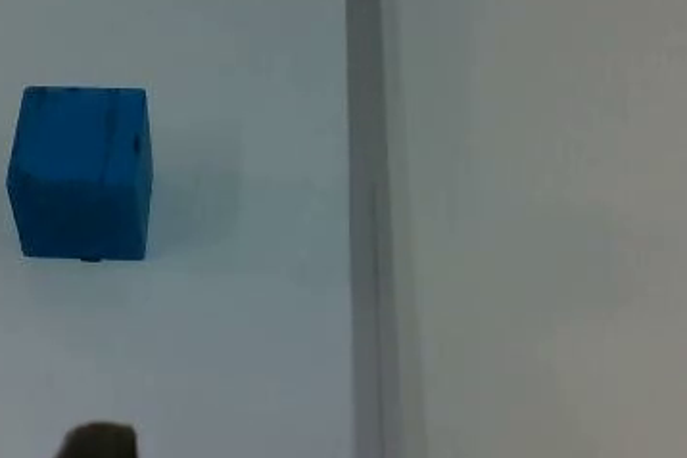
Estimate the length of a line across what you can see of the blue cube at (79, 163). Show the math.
Actual size ≈ 6.7 cm
Endpoints: (77, 257), (81, 89)
Size in the image = √((81 - 77)² + (257 - 89)²) = 168 px
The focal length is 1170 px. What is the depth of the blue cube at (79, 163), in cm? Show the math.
Depth = focal length × actual size / size in the image = 1170 × 6.7 / 168 = 46.7 cm
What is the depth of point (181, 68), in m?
0.537
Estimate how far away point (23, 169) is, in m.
0.433
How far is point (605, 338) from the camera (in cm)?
44.2
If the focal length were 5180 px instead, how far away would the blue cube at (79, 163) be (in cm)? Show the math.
Depth = focal length × actual size / size in the image = 5180 × 6.7 / 168 = 206.6 cm
